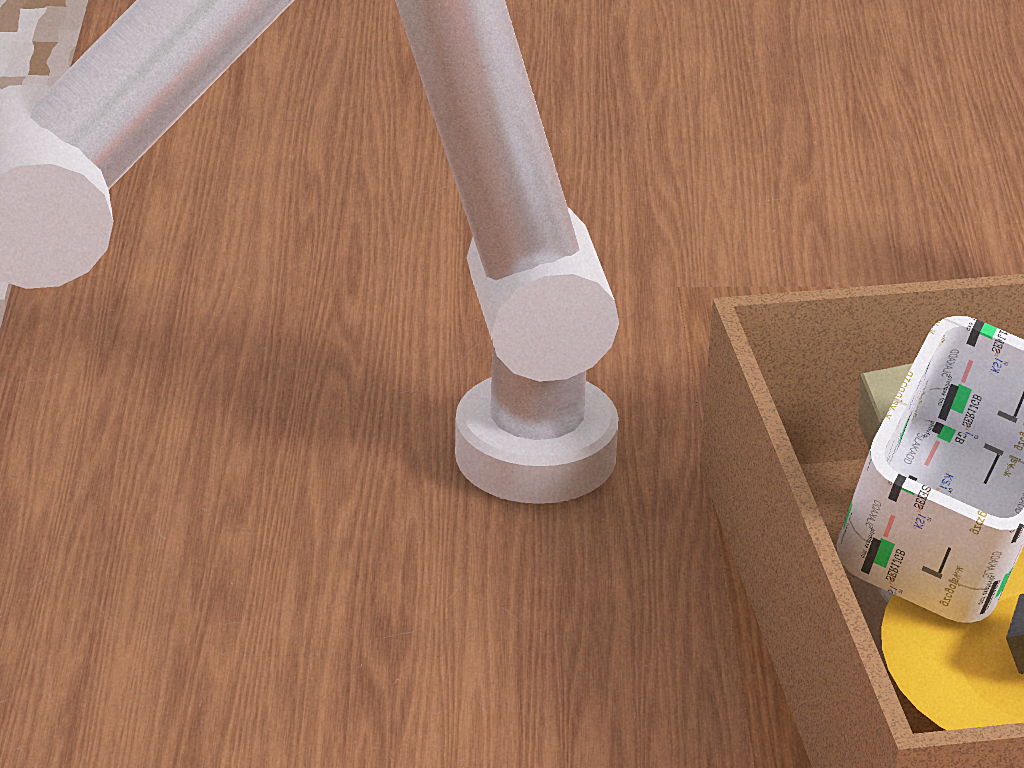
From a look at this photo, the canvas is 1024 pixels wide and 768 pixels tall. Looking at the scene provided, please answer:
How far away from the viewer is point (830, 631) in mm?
1488

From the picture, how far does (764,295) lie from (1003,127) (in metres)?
0.465

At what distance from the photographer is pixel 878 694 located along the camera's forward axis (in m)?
1.414

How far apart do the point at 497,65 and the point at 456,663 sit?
0.322 meters

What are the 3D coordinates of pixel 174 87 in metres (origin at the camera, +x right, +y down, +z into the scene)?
(-0.167, -0.147, 1.474)

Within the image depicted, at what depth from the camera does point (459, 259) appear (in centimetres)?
193.4

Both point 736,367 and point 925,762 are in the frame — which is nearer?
point 925,762

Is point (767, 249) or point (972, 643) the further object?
point (767, 249)

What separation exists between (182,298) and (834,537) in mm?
458

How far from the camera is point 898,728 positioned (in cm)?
139.5

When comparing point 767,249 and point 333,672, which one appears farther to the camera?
point 767,249

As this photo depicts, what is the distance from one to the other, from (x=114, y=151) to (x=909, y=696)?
19.00 inches

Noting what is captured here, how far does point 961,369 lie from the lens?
1589mm

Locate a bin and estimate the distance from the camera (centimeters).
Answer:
(954, 455), 161.3 centimeters

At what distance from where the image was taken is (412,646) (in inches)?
63.73

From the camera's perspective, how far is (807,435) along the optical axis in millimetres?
1744

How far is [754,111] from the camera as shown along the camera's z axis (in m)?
2.099

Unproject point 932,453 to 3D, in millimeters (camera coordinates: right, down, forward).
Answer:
(228, 38, 1612)
